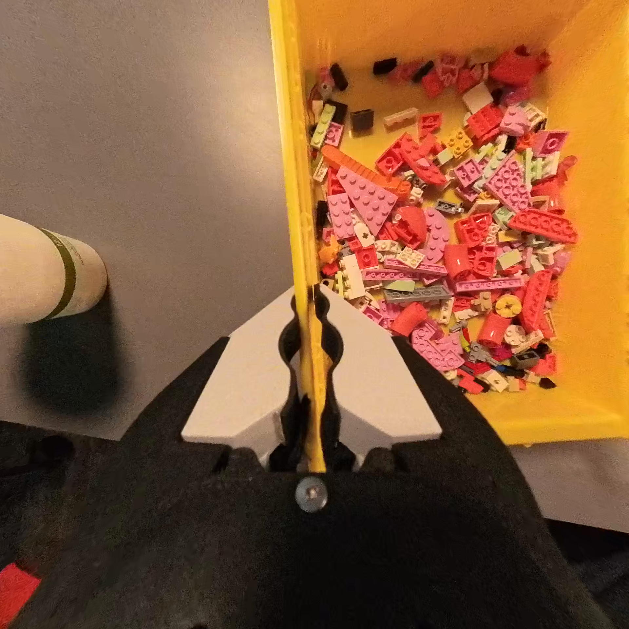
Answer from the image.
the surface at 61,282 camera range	17.9cm
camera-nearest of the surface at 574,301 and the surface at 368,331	the surface at 368,331
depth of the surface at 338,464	18.4cm
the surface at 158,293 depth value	22.2cm
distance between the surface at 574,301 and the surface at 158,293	32.3cm
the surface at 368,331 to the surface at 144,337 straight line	20.8cm
